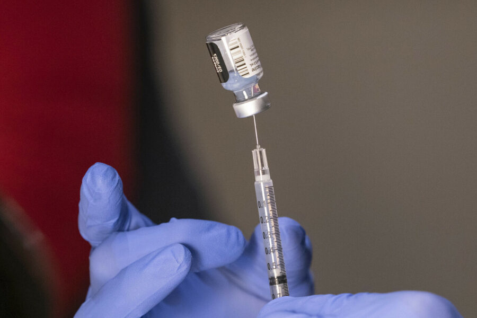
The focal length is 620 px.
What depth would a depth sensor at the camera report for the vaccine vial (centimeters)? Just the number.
22.9
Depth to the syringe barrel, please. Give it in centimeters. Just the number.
24.7
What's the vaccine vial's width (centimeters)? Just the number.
1.7
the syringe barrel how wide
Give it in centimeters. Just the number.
0.7
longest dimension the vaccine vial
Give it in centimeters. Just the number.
3.4
